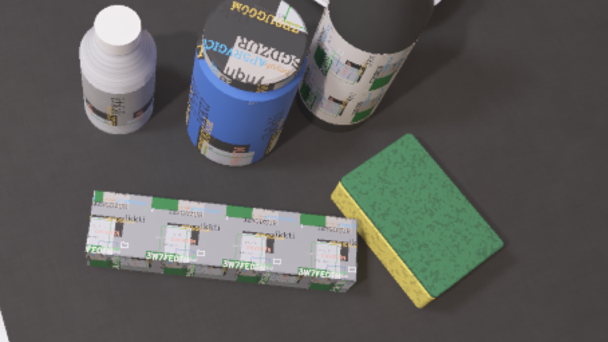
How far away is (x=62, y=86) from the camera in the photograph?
0.653 metres

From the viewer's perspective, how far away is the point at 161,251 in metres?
0.584

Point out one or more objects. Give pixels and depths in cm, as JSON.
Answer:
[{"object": "bottle", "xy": [370, 26], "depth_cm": 54.6}]

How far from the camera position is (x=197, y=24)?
695 millimetres

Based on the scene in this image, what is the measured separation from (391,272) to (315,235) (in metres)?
0.071

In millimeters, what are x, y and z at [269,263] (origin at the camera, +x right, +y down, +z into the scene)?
(-24, 63, 596)

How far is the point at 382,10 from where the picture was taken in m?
0.537

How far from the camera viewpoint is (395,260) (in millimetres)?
626

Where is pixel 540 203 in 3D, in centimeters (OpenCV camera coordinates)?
(18.1, 2.4, 69.3)

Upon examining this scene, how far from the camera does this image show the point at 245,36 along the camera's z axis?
21.37 inches

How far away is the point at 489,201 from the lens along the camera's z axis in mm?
685

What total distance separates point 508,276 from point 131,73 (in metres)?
0.316

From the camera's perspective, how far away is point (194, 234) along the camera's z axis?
59.3 cm
